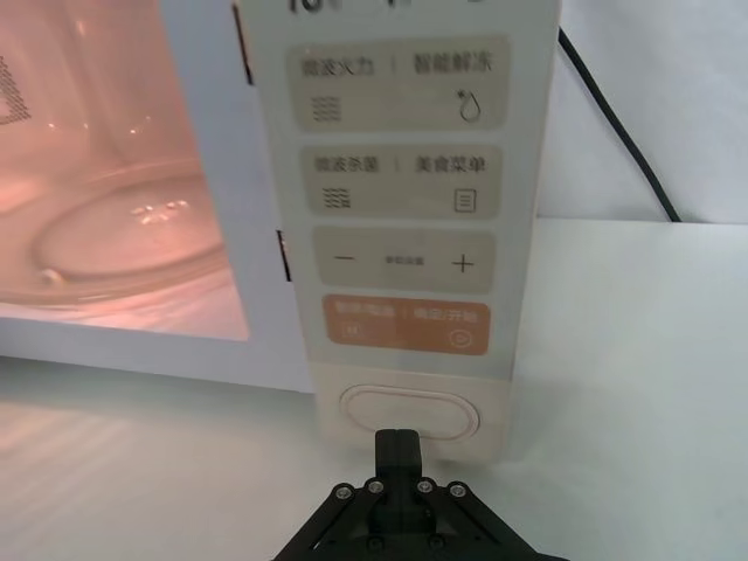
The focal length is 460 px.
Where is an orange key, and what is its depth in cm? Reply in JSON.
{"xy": [404, 327], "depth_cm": 16.3}
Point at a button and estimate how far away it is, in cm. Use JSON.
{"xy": [407, 411], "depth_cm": 18.7}
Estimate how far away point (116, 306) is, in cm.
25.3
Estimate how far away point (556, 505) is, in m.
0.198
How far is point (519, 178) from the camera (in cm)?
12.6
